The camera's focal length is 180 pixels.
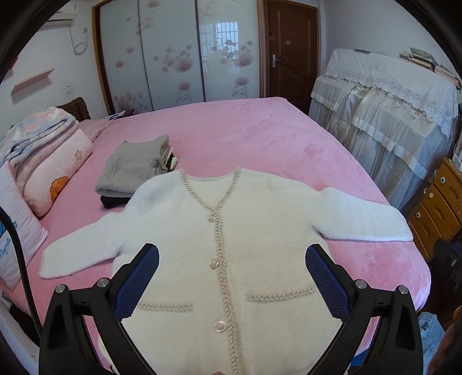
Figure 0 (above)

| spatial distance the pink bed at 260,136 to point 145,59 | 203.8 cm |
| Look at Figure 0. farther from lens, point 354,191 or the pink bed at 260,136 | the pink bed at 260,136 |
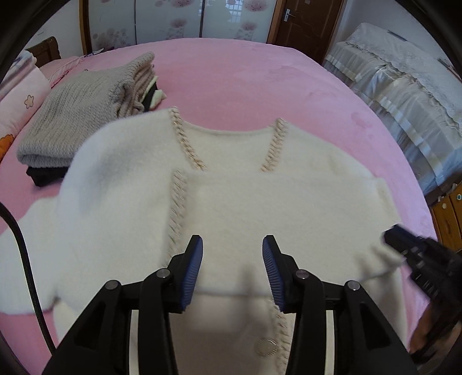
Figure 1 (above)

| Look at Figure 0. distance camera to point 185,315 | 23.3 cm |
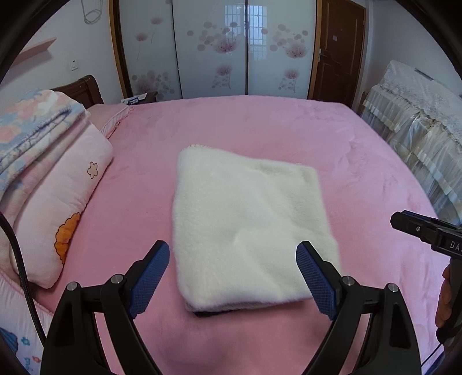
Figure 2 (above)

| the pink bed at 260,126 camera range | 79.5 cm |
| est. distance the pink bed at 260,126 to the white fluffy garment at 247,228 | 65.5 cm |
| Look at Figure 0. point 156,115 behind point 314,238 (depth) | 83.7 cm |
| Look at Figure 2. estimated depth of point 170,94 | 166.9 cm |
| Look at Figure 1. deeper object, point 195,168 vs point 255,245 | point 195,168 |
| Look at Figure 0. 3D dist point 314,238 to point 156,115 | 132.7 cm |
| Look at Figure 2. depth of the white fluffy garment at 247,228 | 27.0 cm |
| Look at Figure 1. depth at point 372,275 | 15.0 cm |
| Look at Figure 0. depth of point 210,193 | 47.7 cm |
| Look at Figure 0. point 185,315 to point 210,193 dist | 31.5 cm |
